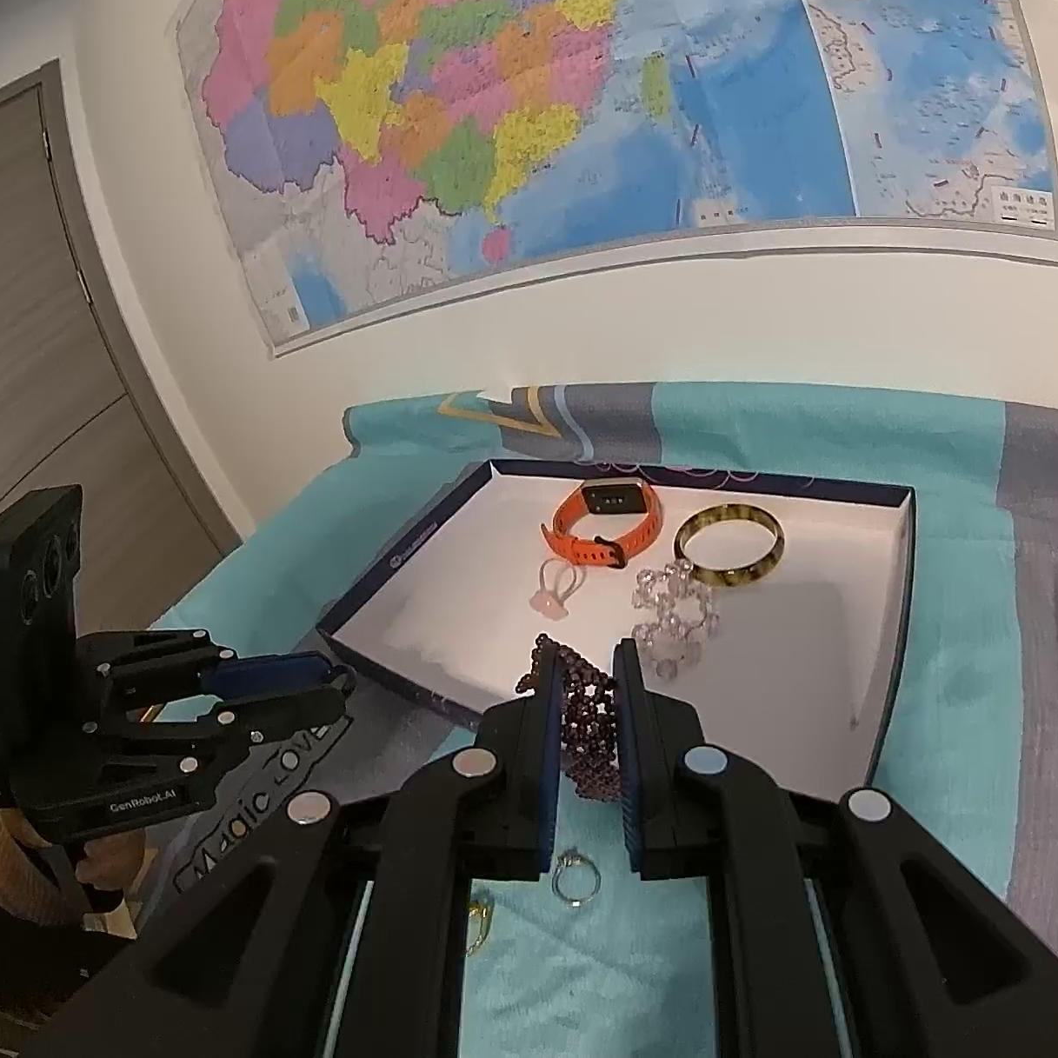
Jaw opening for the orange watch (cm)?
7.0 cm
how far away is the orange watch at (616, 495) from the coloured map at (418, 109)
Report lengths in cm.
36.6 cm
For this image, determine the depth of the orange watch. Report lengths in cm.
33.6 cm
